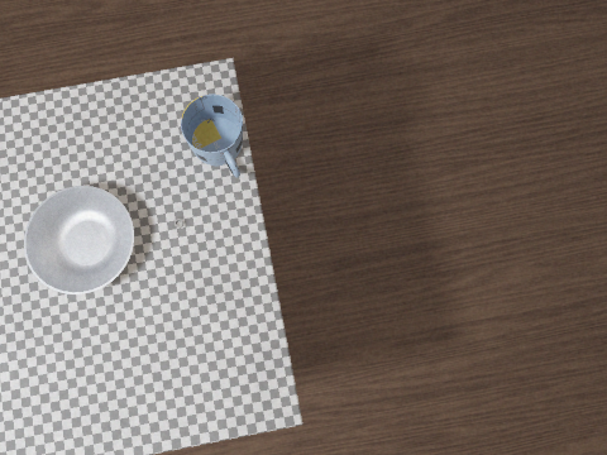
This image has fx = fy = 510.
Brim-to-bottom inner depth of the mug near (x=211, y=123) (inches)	2.8 inches
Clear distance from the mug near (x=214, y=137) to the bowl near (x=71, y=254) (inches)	5.0 inches
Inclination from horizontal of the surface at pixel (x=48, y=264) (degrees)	46 deg
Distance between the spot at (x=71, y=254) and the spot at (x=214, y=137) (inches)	11.0 inches
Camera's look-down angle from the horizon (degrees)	79 deg
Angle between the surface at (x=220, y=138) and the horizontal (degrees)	0 deg
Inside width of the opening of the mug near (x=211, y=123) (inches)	3.4 inches
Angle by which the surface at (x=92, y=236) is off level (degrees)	0 deg
